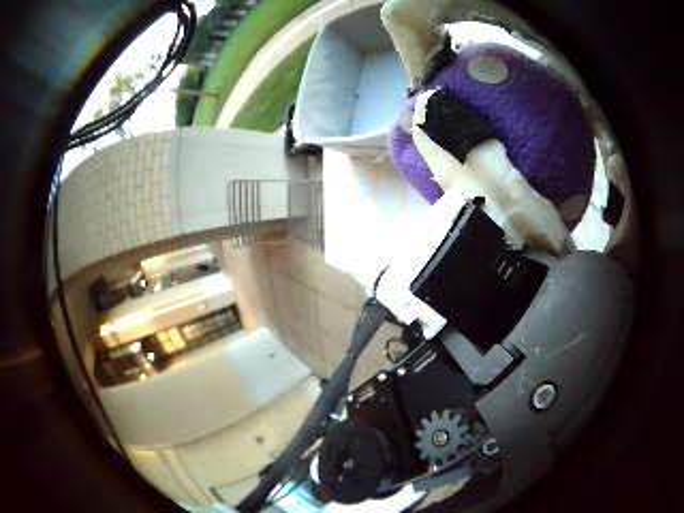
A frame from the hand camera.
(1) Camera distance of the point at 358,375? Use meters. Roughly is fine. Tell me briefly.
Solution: From the viewpoint of this photo, the point at 358,375 is 1.79m away.
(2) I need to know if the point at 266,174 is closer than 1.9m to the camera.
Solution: yes
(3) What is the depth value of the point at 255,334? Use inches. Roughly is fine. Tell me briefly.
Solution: The z-distance from the camera to the point at 255,334 is 143in.
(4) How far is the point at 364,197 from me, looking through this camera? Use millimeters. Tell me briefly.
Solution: In this image, the depth of the point at 364,197 is roughly 366mm.
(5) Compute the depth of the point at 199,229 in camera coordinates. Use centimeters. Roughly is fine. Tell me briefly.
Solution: The depth of the point at 199,229 is 93cm.
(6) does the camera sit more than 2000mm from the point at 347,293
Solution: no
